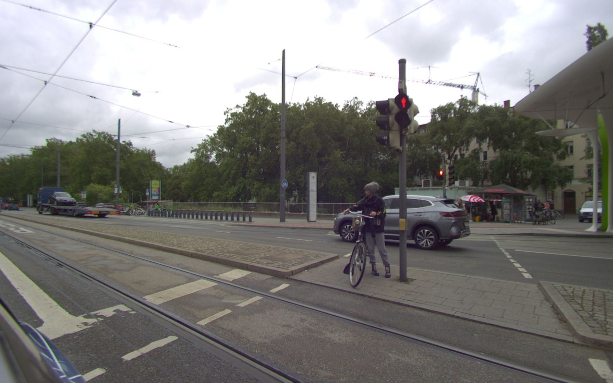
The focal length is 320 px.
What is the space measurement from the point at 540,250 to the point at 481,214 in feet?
7.50

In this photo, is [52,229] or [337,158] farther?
[337,158]

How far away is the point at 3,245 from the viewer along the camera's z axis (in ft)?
32.4

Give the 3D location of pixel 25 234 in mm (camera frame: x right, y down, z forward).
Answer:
(-11505, 1765, 13246)

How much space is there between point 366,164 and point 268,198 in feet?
77.5

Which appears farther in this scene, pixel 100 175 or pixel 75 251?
pixel 100 175

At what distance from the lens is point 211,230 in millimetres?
15402

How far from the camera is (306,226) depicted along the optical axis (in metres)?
17.4

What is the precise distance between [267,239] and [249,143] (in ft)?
177

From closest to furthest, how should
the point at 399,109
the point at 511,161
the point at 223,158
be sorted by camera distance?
the point at 399,109, the point at 511,161, the point at 223,158

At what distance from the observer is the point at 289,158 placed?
174 ft

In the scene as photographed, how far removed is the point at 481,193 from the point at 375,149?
34724 mm

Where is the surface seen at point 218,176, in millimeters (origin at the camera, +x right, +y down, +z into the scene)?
(-19643, -3209, 75187)

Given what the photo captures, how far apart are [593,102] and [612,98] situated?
2.28ft

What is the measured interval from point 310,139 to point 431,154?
1880 centimetres

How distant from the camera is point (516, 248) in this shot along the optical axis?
9.99 meters

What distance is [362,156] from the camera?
230ft

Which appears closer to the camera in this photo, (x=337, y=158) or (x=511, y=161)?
(x=511, y=161)

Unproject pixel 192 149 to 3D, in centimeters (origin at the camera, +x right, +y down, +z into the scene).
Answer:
(-2450, -902, 7160)

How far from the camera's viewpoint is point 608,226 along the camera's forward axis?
16685 millimetres

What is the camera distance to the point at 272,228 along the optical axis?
1739 centimetres

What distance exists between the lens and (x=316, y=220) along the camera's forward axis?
2198cm

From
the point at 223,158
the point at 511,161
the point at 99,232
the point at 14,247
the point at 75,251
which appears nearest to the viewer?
the point at 75,251
